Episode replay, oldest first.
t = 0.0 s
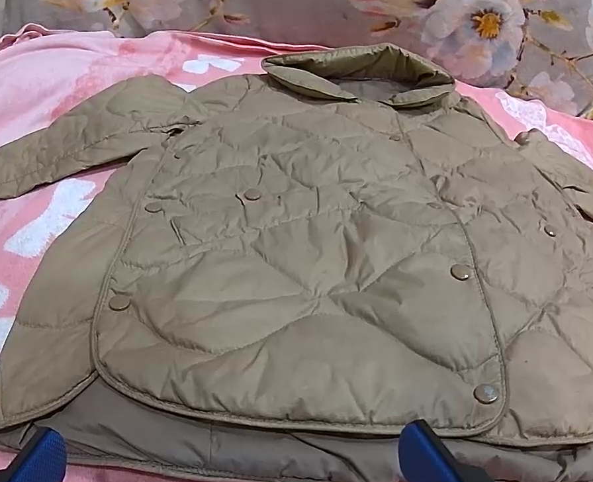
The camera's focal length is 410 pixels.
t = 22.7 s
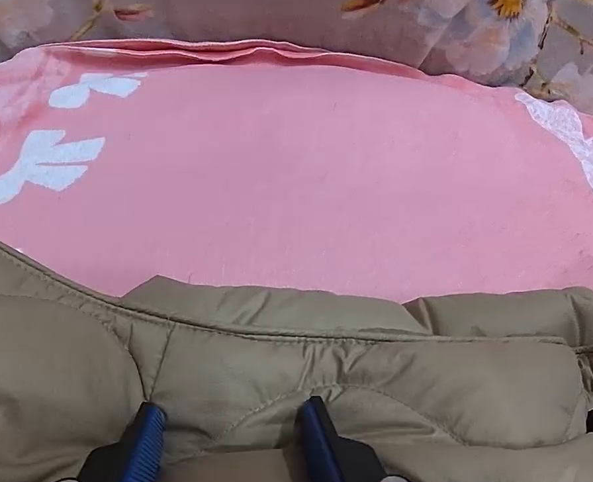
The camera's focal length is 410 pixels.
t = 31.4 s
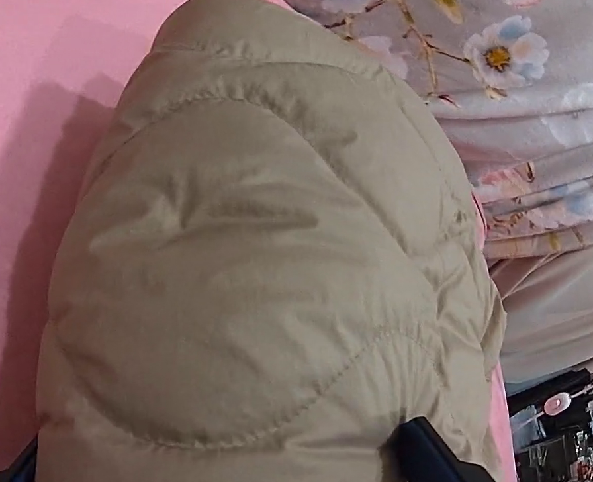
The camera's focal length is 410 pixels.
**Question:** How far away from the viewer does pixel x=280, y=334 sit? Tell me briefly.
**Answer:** The camera is 8.6cm from pixel x=280, y=334.

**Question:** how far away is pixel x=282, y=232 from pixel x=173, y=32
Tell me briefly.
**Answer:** roughly 10.3cm

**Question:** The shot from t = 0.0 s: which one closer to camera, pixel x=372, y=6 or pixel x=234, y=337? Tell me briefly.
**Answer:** The closer one is pixel x=234, y=337.

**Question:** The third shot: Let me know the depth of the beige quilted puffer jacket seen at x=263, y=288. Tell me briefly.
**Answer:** Close to 8.9cm.

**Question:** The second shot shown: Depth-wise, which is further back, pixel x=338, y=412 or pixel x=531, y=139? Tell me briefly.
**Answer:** Farther: pixel x=531, y=139

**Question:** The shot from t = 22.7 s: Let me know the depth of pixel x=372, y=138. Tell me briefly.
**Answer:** It's roughly 33.5cm from the lens.

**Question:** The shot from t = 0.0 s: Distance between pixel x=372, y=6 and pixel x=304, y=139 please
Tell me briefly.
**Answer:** That's roughly 39.2cm.

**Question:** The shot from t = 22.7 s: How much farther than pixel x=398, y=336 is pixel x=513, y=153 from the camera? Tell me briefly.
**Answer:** Just about 23.4cm.

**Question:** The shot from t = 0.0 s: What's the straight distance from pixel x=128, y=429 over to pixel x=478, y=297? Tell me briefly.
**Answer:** Straight line: 20.8cm.

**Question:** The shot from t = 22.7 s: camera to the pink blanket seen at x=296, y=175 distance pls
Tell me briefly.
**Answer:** The pink blanket seen at x=296, y=175 sits about 29.1cm away.

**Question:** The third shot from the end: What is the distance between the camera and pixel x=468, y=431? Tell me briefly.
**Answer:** Pixel x=468, y=431 sits about 16.1cm away.

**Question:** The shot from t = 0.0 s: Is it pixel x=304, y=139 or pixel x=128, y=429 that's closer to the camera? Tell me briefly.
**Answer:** Should be pixel x=128, y=429.

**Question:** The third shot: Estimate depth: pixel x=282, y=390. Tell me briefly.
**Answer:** 8.2cm, roughly.

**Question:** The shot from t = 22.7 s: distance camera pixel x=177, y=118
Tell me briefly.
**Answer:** About 34.2cm.

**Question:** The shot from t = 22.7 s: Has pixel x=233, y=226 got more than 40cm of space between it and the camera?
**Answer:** no

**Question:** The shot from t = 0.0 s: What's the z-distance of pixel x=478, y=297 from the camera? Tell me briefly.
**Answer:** Its depth is about 23.1cm.

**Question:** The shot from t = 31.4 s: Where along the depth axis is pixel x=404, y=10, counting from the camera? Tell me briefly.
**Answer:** Somewhere near 55.5cm.

